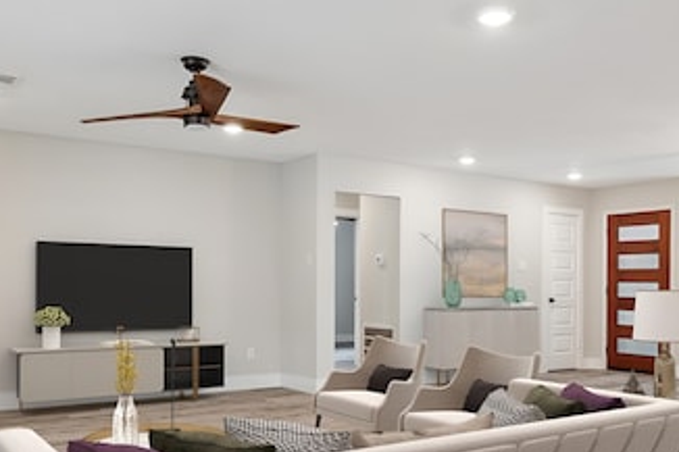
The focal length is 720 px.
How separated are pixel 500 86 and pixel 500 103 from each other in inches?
18.1

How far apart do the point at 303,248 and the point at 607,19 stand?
4.55 metres

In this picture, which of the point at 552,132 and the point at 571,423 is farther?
the point at 552,132

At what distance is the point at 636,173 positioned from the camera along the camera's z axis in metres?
8.89

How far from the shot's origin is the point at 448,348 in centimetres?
817

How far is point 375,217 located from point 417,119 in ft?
9.51

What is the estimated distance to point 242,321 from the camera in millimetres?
7951

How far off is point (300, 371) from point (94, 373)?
2.16m

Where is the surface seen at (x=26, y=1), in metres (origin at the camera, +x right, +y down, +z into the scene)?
(-1.53, -1.08, 3.80)

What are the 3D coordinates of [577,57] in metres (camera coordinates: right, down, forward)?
(1.46, -1.01, 4.46)

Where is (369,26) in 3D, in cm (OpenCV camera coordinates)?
(17, -106, 404)

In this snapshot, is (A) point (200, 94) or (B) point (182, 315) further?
(B) point (182, 315)

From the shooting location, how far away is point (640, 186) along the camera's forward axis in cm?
966

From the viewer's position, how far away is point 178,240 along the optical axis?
7.66m

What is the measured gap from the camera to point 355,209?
9853 millimetres

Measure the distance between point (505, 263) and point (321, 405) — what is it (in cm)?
477

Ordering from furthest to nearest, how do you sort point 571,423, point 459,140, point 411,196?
1. point 411,196
2. point 459,140
3. point 571,423

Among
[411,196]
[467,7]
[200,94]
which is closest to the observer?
[467,7]

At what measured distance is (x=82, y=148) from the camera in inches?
285

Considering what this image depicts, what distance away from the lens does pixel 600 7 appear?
3.68 metres

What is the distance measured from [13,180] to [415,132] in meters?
3.69

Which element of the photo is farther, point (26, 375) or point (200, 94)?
point (26, 375)

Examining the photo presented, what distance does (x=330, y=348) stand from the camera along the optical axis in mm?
7672
